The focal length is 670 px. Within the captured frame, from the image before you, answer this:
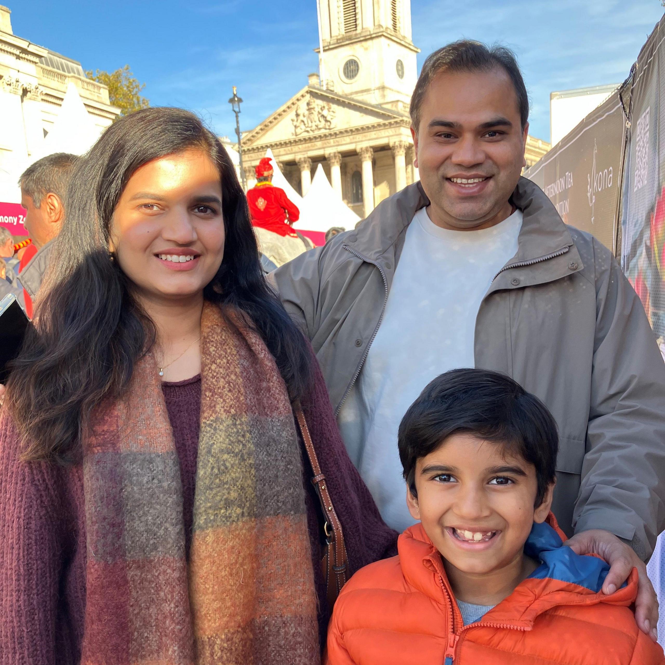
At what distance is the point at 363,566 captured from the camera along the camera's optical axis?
1.85 meters

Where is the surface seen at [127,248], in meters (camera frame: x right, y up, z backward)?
(-0.51, 0.21, -1.66)

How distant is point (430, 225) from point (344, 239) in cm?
33

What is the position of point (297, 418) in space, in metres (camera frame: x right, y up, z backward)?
(-0.10, -0.23, -1.82)

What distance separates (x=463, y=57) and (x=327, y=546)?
1657 mm

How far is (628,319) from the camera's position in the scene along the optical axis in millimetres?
2090

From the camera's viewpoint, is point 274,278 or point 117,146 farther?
point 274,278

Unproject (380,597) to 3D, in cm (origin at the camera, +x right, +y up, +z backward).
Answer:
(12, -63, -160)

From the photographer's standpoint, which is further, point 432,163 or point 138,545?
point 432,163

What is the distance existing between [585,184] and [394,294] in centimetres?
363

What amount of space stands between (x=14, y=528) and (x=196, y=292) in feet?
2.36

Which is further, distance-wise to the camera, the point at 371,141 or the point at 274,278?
the point at 371,141

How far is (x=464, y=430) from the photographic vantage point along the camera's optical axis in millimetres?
1572

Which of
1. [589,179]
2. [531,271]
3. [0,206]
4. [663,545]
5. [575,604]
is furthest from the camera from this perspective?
[0,206]

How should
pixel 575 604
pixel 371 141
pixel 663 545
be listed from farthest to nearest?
pixel 371 141
pixel 663 545
pixel 575 604

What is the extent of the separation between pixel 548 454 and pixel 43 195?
321 centimetres

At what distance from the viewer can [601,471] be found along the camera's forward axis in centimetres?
191

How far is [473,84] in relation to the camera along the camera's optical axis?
2270 millimetres

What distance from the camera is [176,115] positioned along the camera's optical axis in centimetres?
174

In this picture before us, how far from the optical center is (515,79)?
2.32 metres

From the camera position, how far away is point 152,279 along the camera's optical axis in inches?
65.4

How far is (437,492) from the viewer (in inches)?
62.0

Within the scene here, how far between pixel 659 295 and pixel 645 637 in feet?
7.27
